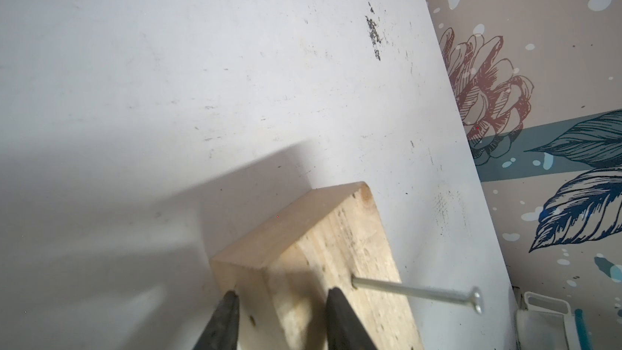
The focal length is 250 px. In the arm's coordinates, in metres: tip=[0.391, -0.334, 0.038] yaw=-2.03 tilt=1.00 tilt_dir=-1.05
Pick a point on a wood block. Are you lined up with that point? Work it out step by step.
Wood block: at (330, 249)
Going straight down, the gripper lands at: (280, 300)
Gap right in the picture ≈ 0.017 m
Gap up in the picture ≈ 0.017 m
Picture right, in the arm's axes = (cos(yaw), sin(yaw)) = (cos(-2.03), sin(-2.03)) = (-0.443, -0.896)
Picture up, in the arm's axes = (-sin(yaw), cos(yaw)) = (0.896, -0.443)
Move = gap right × picture right + gap up × picture up = 0.017 × (-0.443, -0.896) + 0.017 × (0.896, -0.443) = (0.008, -0.023) m
Target = tip + move = (0.391, -0.334) + (0.008, -0.023) = (0.399, -0.357) m
Length of the move = √(0.008² + (-0.023)²) = 0.024 m
Lined up (within 0.02 m)? 0.024 ≥ 0.02, so no
